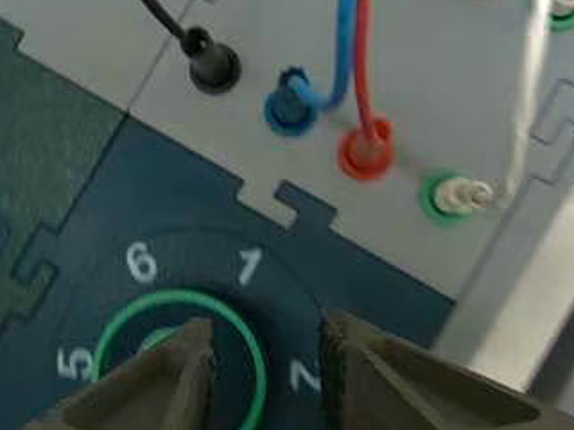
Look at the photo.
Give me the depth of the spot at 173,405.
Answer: It's about 9.5 centimetres away.
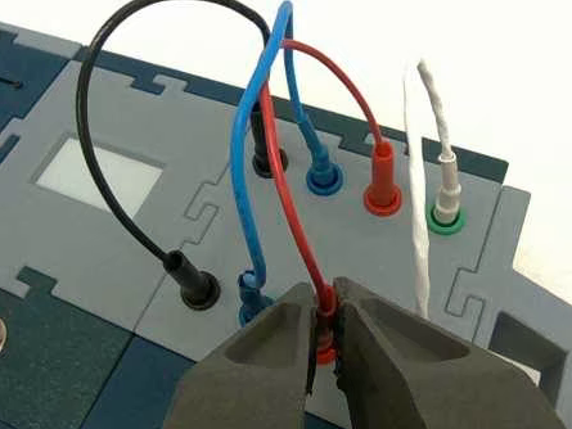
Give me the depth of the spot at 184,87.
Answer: It's about 24.5 centimetres away.
